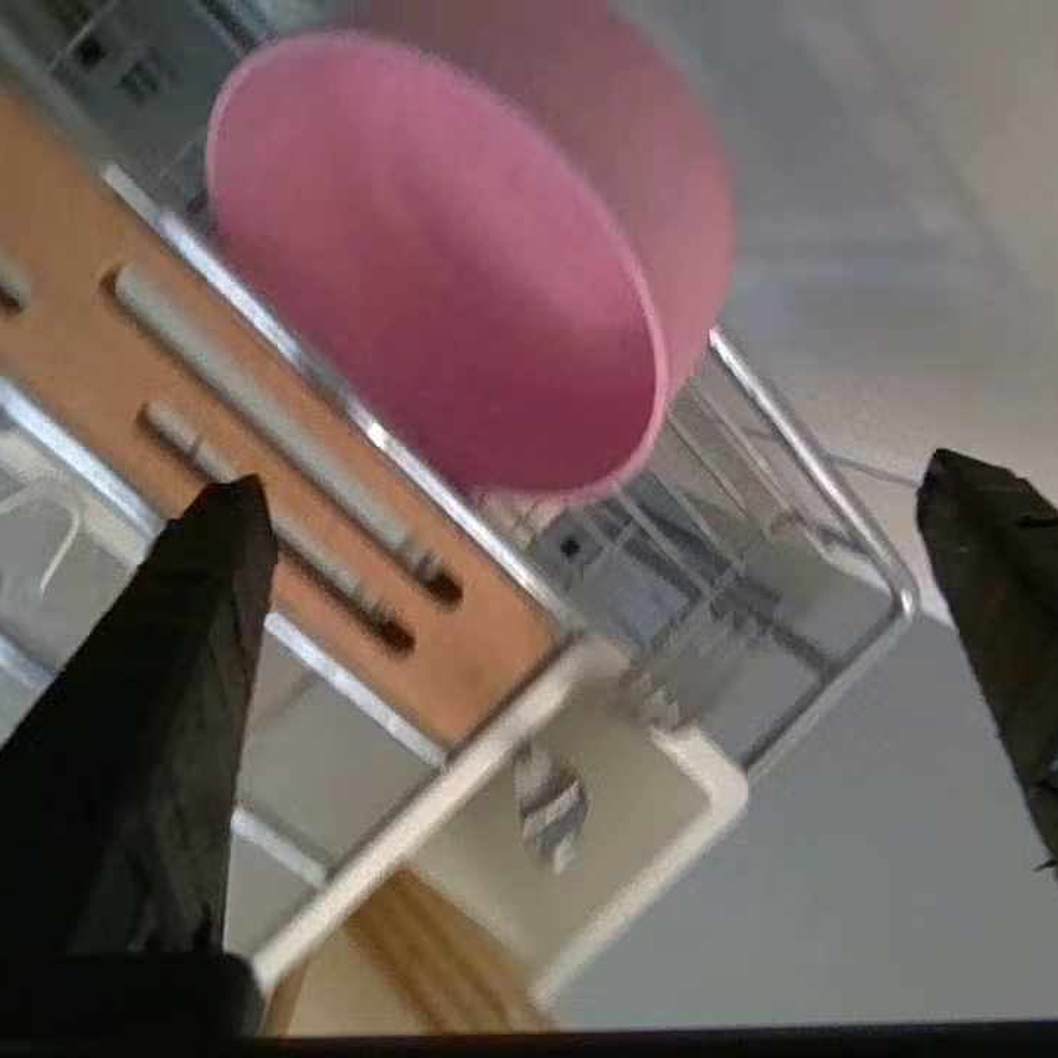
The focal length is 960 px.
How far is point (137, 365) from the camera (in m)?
0.220
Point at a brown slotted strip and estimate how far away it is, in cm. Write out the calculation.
Position in the image: (72, 350)
Opposite edges: (15, 380), (144, 228)
Size in pixels = √((144 − 15)² + (380 − 228)²) = 199 px
True size ≈ 4.5 cm
Depth = focal length × true size / size in pixels = 960 × 4.5 / 199 = 21.7 cm
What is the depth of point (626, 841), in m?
0.279
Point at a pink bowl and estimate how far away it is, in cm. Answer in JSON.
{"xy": [470, 178], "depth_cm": 24.4}
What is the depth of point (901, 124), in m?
0.283
